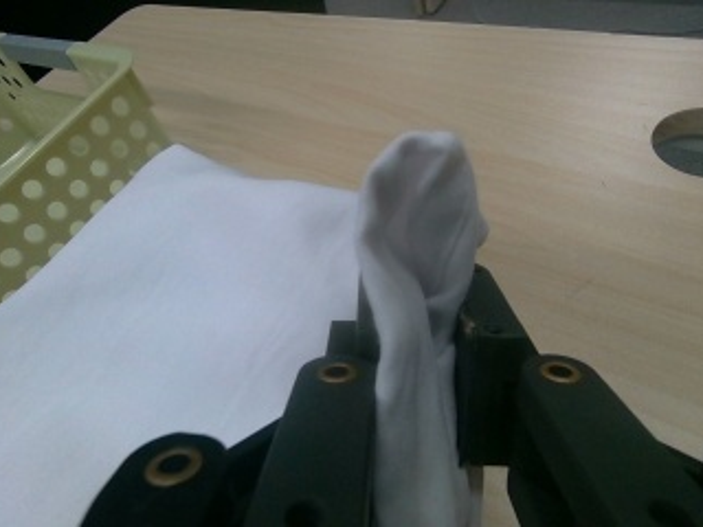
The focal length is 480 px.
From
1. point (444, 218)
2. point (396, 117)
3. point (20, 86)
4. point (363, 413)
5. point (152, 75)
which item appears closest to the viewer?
point (363, 413)

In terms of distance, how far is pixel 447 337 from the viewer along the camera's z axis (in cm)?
8.5

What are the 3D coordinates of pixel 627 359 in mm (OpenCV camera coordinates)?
(107, 37, 179)

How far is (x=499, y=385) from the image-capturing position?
0.074 m

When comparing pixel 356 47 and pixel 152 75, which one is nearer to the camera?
pixel 356 47

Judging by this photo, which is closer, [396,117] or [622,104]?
[622,104]

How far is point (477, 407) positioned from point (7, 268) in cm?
24.0

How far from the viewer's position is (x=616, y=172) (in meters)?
0.230

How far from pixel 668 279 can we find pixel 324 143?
0.203 m

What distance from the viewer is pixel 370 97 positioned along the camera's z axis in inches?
12.51

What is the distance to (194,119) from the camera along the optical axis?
35.9 centimetres

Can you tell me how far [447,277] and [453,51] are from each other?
28.4 cm

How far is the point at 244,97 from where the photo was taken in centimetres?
35.8

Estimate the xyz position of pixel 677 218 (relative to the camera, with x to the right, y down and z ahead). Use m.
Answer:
(0.147, -0.020, 0.207)

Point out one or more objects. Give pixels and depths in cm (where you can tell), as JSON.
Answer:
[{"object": "basket", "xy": [7, 185], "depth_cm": 21.8}, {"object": "table", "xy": [594, 251], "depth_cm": 20.9}, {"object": "cloth", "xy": [132, 330]}]

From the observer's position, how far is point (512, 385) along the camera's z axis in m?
0.074

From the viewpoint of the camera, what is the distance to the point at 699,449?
0.512ft

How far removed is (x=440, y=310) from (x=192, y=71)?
0.390m
